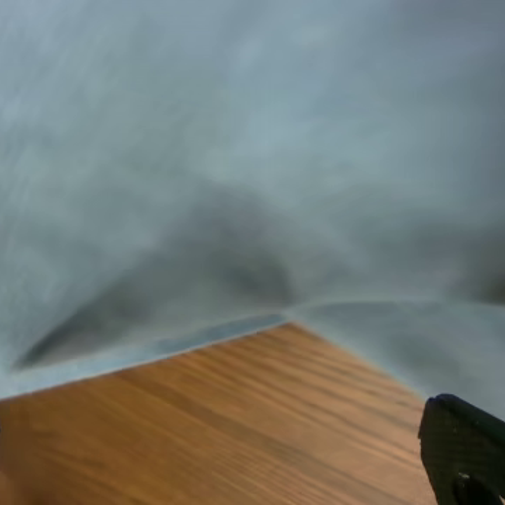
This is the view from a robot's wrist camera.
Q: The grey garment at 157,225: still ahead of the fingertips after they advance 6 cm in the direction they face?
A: Yep.
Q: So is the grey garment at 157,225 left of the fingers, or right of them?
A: Left.
